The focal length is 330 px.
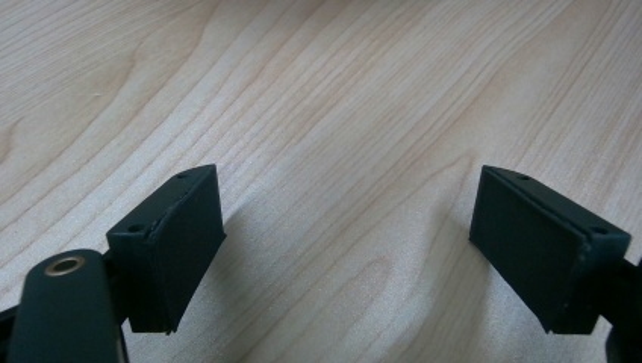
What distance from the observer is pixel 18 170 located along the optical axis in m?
0.113

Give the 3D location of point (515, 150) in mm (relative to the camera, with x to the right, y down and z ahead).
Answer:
(70, -11, 118)

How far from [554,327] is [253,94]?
11.6cm

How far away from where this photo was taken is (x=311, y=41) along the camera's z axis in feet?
0.462

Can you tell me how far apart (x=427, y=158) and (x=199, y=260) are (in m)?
0.081

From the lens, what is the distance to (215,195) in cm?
8.8

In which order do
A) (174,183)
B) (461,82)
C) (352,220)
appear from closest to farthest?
(174,183)
(352,220)
(461,82)

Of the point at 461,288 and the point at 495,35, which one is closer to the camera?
the point at 461,288

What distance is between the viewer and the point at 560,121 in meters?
0.123

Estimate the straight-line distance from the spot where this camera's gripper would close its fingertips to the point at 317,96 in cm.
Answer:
4.0

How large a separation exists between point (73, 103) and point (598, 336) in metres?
0.187

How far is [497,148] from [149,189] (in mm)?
122

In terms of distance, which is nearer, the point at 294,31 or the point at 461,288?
the point at 461,288

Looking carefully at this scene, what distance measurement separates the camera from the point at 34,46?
0.455ft

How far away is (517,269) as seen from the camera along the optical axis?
0.077m

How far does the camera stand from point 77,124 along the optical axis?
0.121m

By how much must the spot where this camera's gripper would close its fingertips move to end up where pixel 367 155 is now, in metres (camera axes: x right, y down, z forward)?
(0.006, -0.011, 0.005)

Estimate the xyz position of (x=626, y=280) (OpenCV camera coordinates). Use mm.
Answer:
(56, 18, 60)

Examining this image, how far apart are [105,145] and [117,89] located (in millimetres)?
26

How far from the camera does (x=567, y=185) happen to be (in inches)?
4.39

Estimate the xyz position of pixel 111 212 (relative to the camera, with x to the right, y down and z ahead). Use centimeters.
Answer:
(-6.8, 1.0, 10.6)

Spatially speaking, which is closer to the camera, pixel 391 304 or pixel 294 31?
pixel 391 304

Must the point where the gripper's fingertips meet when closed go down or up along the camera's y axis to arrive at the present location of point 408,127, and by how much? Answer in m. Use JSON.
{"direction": "up", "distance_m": 0.022}

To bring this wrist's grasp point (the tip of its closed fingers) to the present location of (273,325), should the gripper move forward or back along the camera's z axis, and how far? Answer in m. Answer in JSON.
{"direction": "back", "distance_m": 0.020}

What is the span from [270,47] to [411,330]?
0.119 meters

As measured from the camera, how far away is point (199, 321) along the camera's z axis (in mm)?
92

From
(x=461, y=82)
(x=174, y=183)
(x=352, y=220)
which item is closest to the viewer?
(x=174, y=183)
